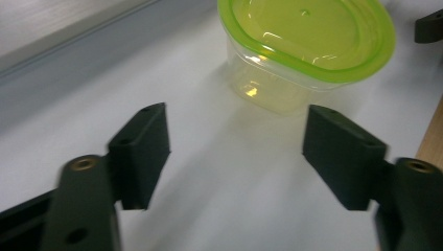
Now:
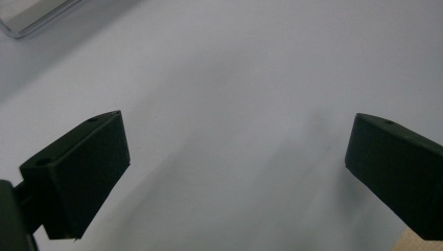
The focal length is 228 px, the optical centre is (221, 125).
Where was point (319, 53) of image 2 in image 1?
[259, 161]
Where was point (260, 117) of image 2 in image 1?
[204, 234]
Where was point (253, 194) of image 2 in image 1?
out of view
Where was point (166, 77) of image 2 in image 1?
hidden
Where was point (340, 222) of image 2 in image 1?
out of view
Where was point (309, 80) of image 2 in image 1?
[251, 190]
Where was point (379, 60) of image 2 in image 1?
[308, 170]
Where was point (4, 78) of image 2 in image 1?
out of view
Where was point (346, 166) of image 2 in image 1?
on the gripper
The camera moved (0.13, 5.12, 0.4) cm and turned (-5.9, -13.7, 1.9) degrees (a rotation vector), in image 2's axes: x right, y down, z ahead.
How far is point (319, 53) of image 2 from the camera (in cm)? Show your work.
In image 1: (259, 161)
Lens distortion: small
With the camera's turn undone = (259, 161) rotated by (5.9, 13.7, -1.9) degrees = (319, 137)
Disparity in y = 137 - 53 = 84 px
Pixels from centre = 137 - 125 = 12 px
Depth = (focal length · move down - pixels from centre · move ahead) / disparity = (228 · 5.12 - 12 · 0.4) / 84 = (1167.36 - 4.8) / 84 = 1162.56 / 84 = 13.8 cm
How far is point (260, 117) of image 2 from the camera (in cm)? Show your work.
In image 1: (204, 234)
Lens distortion: small
With the camera's turn undone = (204, 234) rotated by (5.9, 13.7, -1.9) degrees = (262, 207)
Disparity in y = 207 - 117 = 90 px
Pixels from centre = 207 - 125 = 82 px
Depth = (focal length · move down - pixels from centre · move ahead) / disparity = (228 · 5.12 - 82 · 0.4) / 90 = (1167.36 - 32.8) / 90 = 1134.56 / 90 = 12.6 cm
